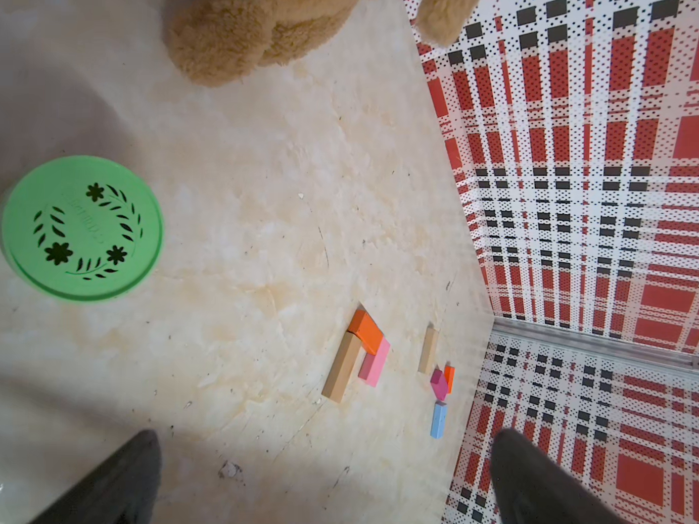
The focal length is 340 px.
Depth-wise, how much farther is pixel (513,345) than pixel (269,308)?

approximately 0.691 m

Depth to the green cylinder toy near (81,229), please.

approximately 0.153 m

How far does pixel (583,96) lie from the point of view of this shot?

approximately 0.508 m

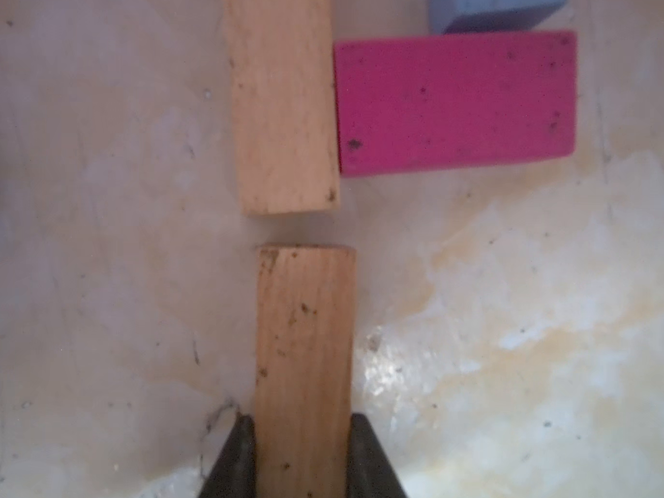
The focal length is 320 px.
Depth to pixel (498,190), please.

approximately 0.103 m

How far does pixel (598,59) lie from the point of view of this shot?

approximately 0.104 m

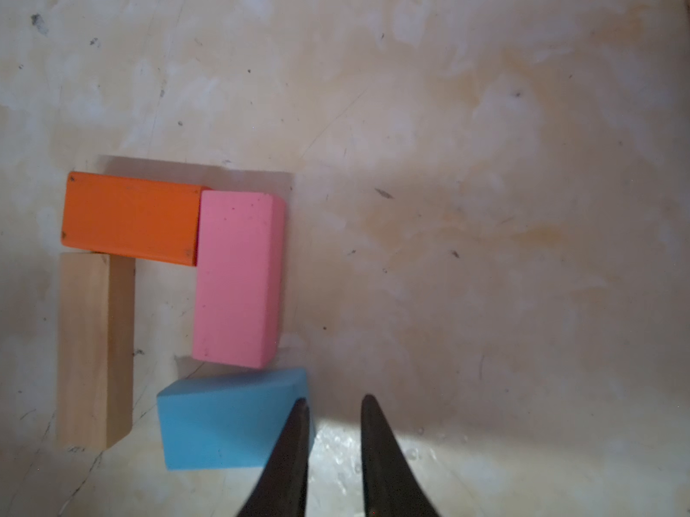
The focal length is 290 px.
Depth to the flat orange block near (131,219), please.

approximately 0.110 m

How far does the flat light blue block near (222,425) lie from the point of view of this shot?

approximately 0.108 m

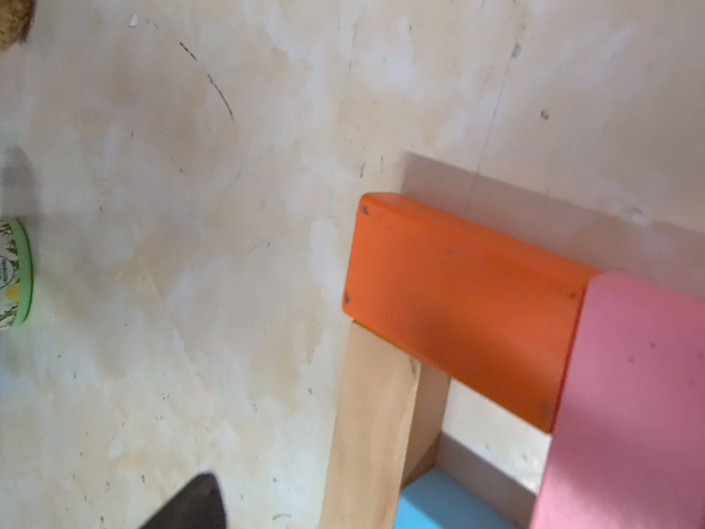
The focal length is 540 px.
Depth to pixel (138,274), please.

approximately 0.257 m

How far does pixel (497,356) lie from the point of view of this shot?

approximately 0.108 m

